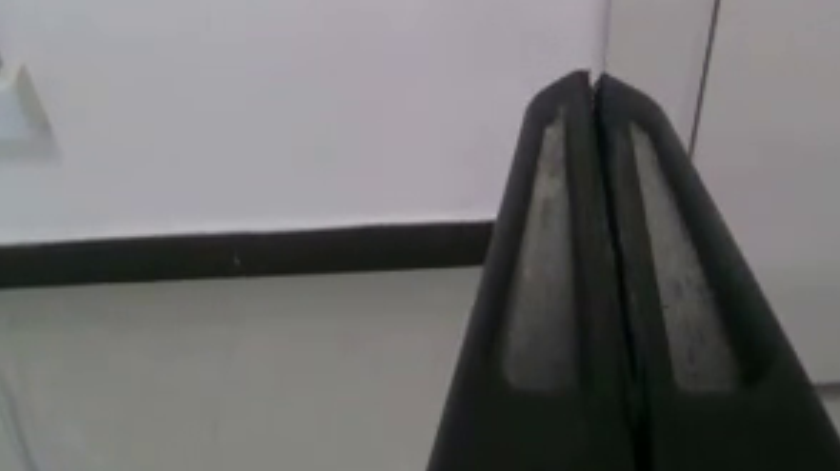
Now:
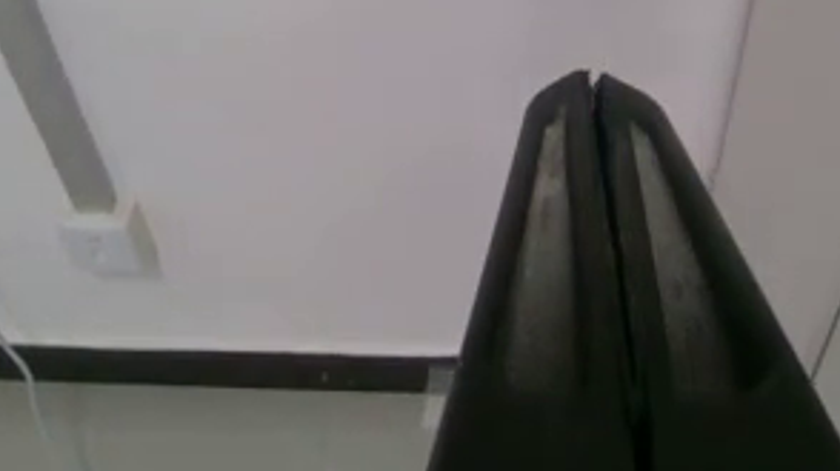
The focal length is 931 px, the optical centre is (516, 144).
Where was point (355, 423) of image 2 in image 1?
[270, 304]
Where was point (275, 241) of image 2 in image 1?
[171, 100]
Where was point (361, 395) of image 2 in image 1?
[275, 277]
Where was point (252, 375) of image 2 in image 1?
[161, 263]
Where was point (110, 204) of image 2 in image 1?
out of view
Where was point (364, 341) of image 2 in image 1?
[273, 214]
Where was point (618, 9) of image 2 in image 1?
out of view
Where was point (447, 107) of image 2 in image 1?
out of view
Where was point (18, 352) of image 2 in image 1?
out of view
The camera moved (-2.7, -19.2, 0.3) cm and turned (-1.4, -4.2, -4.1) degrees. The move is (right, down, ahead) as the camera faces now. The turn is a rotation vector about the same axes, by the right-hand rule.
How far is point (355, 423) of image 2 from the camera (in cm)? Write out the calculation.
Match in image 1: (270, 304)
Lens distortion: small
Corrected for the turn = (270, 304) rotated by (1.4, 4.2, 4.1) degrees = (333, 263)
Parallax in y = 263 - 423 = -160 px
Pixels from centre = 263 - 144 = 119 px
Depth = (focal length * move down - pixels from centre * move ahead) / parallax = (931 * (-19.2) - 119 * 0.3) / (-160) = (-17875.2 - 35.7) / (-160) = -17910.9 / (-160) = 111.9 cm
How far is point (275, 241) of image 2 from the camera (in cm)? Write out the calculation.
Match in image 1: (171, 100)
Lens distortion: small
Corrected for the turn = (171, 100) rotated by (1.4, 4.2, 4.1) degrees = (251, 57)
Parallax in y = 57 - 241 = -184 px
Pixels from centre = 57 - 144 = -87 px
Depth = (focal length * move down - pixels from centre * move ahead) / parallax = (931 * (-19.2) - (-87) * 0.3) / (-184) = (-17875.2 - (-26.1)) / (-184) = -17849.1 / (-184) = 97.0 cm
